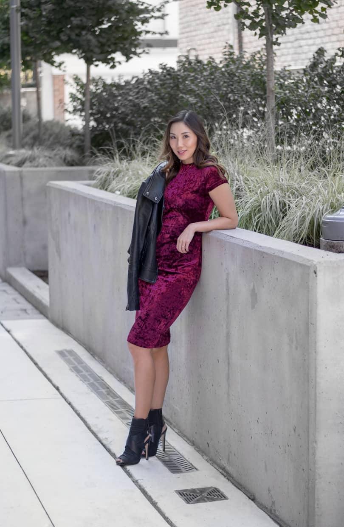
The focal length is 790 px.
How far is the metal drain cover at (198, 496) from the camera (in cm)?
399.4
